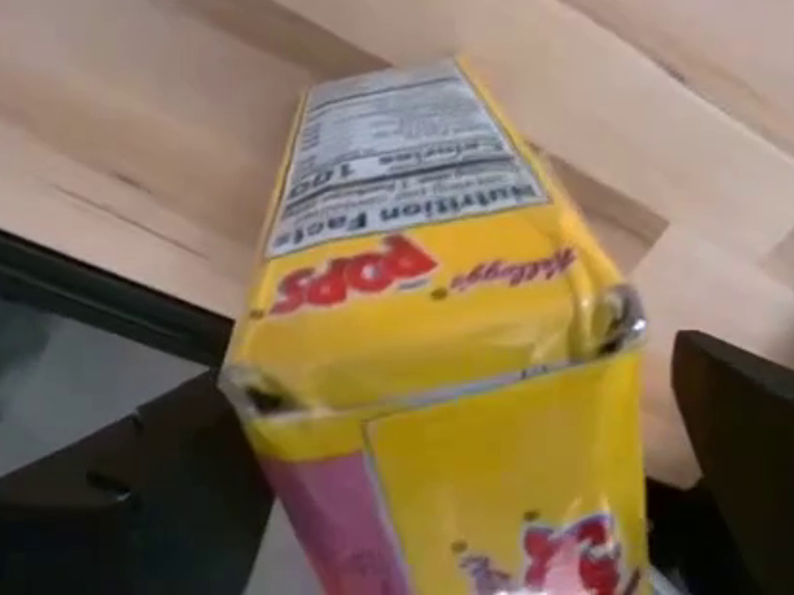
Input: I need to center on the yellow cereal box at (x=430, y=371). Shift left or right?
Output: left
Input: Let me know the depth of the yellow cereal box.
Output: 6 cm
